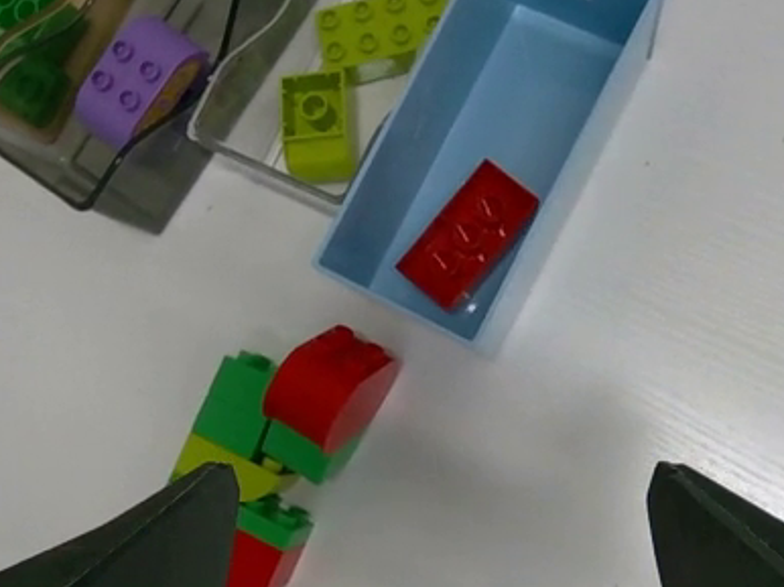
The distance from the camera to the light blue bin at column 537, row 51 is 38.0 cm.
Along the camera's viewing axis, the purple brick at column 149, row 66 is 35.6 cm out.
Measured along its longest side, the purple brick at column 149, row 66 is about 6.0 cm.
